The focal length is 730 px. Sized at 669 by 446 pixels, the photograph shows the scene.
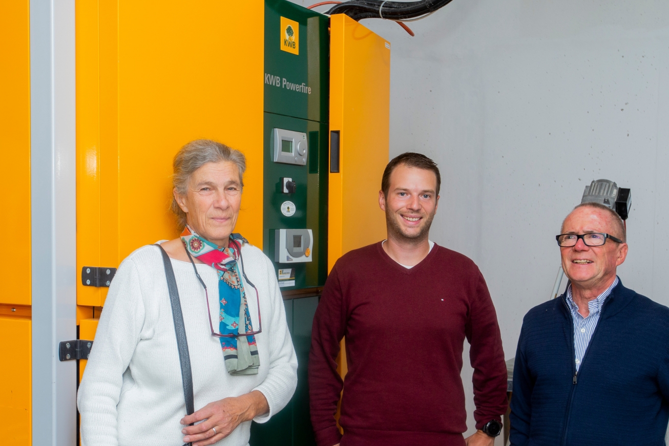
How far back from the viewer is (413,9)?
3.16 m

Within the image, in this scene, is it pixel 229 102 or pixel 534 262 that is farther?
pixel 534 262

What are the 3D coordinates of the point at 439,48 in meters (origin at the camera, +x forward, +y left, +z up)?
(4.30, -0.60, 1.00)

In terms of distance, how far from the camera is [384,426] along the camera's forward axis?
2258 mm

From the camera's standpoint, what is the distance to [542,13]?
4056 millimetres

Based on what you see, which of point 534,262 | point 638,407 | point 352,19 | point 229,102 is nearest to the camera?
point 638,407

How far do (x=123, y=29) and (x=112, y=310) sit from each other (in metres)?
0.75

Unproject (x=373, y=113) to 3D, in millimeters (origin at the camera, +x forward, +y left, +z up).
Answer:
(3022, -159, 443)

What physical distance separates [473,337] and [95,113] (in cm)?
137

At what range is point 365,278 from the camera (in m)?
2.38

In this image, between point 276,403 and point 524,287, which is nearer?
point 276,403

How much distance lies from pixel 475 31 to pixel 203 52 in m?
2.42

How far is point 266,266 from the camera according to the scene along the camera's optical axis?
2.06 meters

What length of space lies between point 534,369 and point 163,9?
1.43 m

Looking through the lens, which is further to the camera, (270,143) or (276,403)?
(270,143)

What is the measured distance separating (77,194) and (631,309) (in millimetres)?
1499

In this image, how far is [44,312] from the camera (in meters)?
1.90

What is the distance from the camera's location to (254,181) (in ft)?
7.76

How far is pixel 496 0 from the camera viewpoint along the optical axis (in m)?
4.16

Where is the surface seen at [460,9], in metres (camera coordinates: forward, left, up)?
(4.26, -0.72, 1.21)

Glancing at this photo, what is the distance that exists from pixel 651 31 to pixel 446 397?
2513 mm

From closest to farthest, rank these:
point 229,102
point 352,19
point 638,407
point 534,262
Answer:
point 638,407
point 229,102
point 352,19
point 534,262

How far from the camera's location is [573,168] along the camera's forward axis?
3973mm
